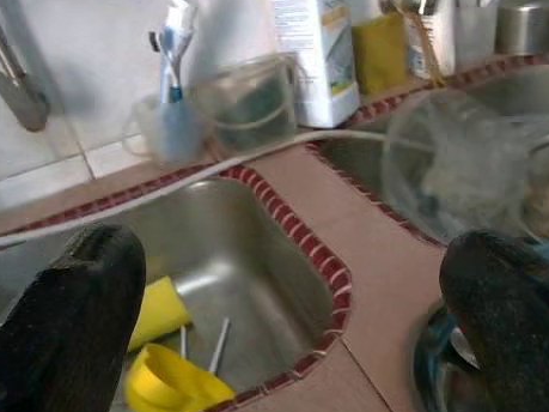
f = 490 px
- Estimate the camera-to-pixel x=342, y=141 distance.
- Roughly 579 mm from the viewpoint.
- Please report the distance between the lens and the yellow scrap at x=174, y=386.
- Roughly 377 mm from the viewpoint.
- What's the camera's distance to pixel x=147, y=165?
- That's 601 mm.
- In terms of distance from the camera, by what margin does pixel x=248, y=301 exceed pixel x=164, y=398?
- Roughly 215 mm farther from the camera.
